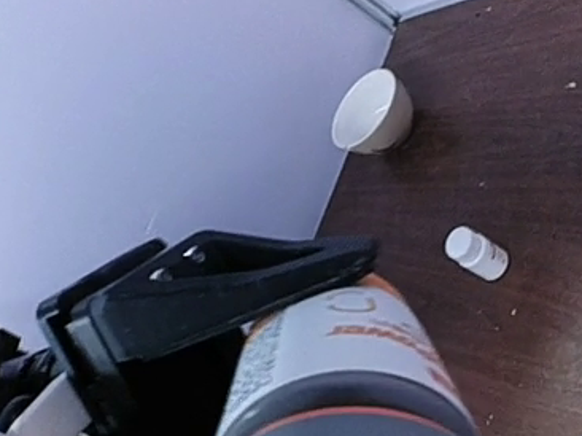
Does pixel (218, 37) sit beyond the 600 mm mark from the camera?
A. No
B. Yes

B

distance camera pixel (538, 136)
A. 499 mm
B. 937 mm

A

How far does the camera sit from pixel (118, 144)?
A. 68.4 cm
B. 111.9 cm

A

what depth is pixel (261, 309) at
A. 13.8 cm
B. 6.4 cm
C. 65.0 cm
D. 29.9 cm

A

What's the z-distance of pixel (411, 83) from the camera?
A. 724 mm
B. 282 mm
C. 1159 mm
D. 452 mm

A

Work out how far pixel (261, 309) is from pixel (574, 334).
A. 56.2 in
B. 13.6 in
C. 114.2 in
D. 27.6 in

B

